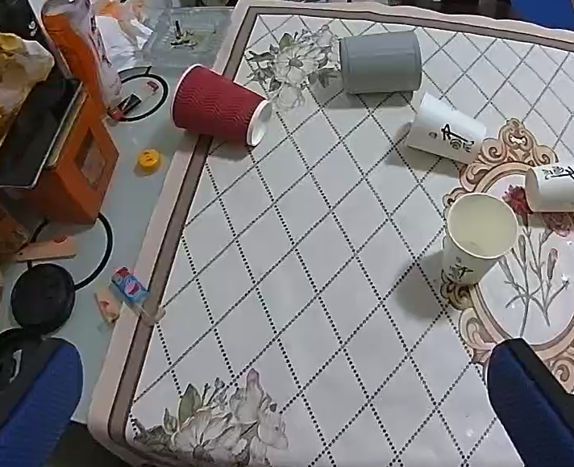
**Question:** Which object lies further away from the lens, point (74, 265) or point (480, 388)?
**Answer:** point (74, 265)

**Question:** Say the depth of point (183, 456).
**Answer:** 46.0cm

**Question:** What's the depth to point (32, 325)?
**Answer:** 51.4cm

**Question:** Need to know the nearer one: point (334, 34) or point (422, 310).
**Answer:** point (422, 310)

